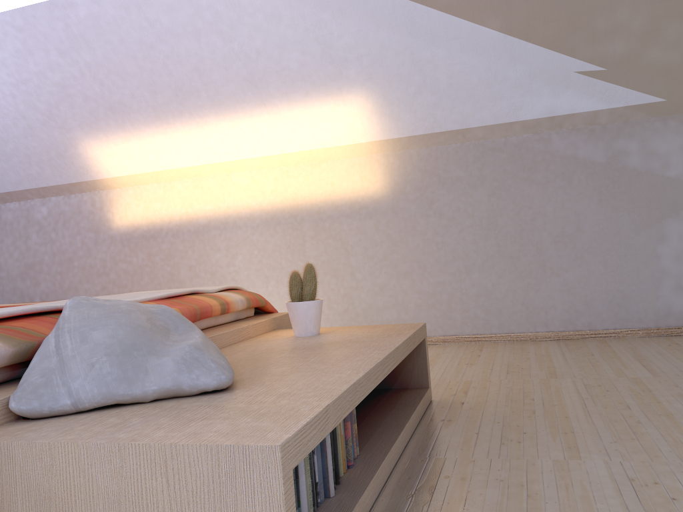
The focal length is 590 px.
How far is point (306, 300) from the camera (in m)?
2.183
